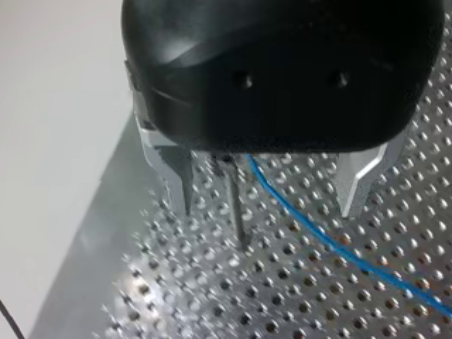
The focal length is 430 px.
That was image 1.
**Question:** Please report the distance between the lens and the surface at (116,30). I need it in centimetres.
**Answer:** Approximately 49.0 centimeters.

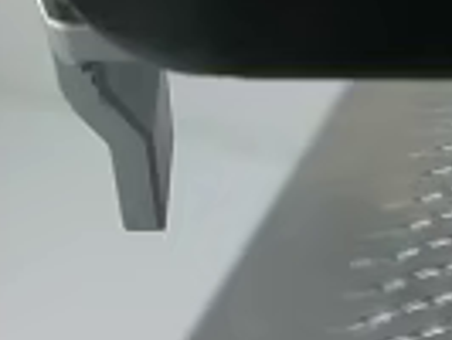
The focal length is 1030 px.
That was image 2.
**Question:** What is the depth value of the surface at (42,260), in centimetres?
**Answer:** Approximately 144.8 centimeters.

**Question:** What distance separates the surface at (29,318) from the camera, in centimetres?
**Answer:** Approximately 136.5 centimeters.

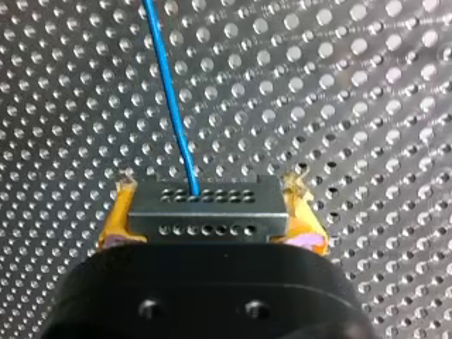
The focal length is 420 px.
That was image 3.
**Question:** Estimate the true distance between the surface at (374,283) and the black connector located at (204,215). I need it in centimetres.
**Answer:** Approximately 29.5 centimeters.

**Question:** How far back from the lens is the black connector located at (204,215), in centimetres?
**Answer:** Approximately 10.8 centimeters.

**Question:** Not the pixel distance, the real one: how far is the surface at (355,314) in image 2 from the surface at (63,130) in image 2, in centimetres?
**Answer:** Approximately 134.3 centimeters.

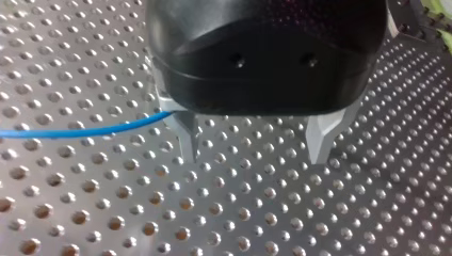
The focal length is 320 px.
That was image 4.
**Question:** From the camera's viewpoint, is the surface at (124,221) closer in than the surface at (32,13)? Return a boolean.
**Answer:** True

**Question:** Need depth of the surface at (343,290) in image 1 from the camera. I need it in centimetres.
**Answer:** Approximately 31.9 centimeters.

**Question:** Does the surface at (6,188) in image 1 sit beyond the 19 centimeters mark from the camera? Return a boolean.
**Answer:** True

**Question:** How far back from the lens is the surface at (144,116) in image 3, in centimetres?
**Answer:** Approximately 34.3 centimeters.

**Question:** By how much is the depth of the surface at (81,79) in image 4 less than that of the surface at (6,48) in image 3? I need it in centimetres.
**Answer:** 11.0 centimeters.

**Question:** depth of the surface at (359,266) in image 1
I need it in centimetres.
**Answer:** Approximately 32.6 centimeters.

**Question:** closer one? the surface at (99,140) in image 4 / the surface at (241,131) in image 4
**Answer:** The surface at (99,140) in image 4.

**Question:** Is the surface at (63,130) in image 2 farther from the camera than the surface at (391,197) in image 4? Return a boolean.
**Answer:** True

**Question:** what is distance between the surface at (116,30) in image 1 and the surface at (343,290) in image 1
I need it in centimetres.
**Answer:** Approximately 36.7 centimeters.

